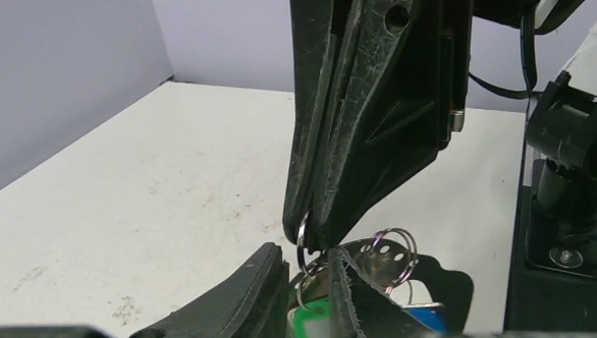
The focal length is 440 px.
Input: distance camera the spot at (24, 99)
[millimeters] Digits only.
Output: 729
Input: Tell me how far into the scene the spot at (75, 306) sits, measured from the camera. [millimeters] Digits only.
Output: 454
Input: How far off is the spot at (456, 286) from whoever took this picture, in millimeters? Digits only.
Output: 413
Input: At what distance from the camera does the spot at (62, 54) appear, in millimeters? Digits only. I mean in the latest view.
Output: 775
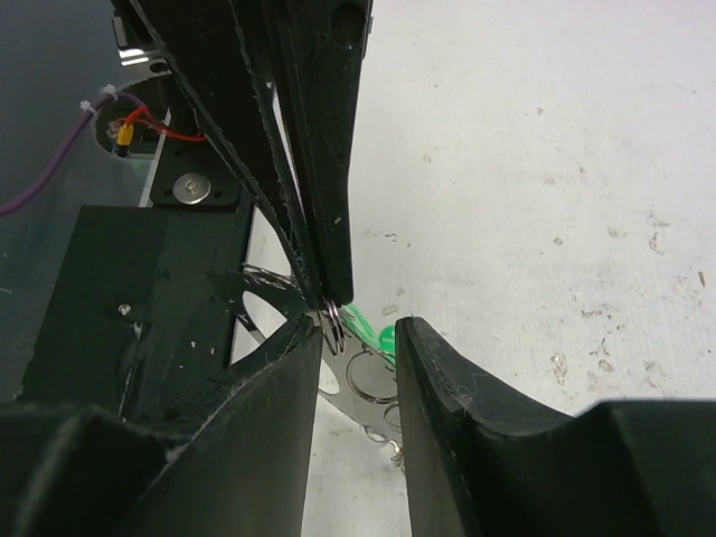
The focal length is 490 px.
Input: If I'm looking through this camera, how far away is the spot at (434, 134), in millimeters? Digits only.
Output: 425
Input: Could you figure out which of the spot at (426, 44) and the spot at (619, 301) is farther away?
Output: spot at (426, 44)
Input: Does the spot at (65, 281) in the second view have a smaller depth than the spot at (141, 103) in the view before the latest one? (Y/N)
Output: Y
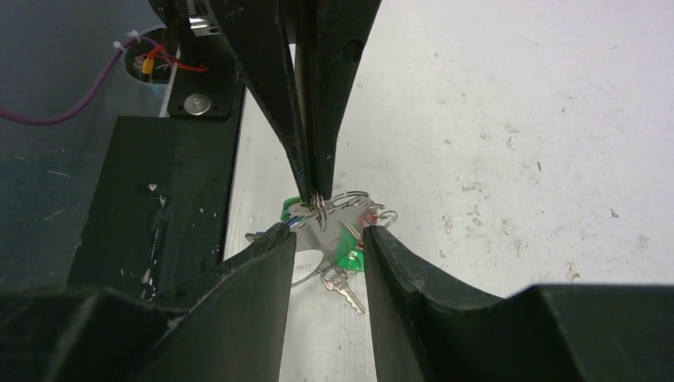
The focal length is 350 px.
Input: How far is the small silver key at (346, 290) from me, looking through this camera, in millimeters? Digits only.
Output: 326
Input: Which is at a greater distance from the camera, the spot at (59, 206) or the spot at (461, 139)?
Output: spot at (461, 139)
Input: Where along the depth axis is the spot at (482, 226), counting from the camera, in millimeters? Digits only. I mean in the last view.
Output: 363
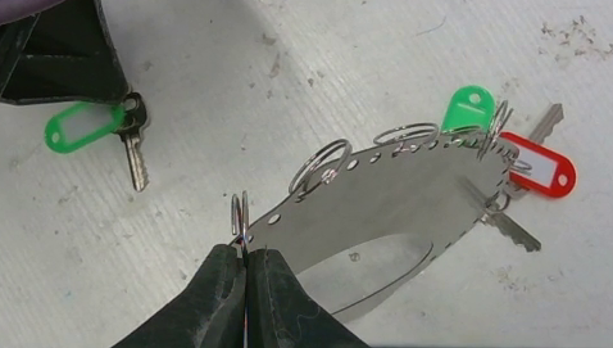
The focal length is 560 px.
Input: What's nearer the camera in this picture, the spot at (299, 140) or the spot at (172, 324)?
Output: spot at (172, 324)
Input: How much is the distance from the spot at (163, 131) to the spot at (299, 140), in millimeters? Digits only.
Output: 74
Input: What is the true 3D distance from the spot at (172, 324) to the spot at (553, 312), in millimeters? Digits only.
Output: 244
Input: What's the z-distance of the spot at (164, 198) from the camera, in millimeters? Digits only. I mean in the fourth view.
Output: 294
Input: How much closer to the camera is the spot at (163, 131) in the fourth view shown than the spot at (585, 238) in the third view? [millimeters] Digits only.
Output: 66
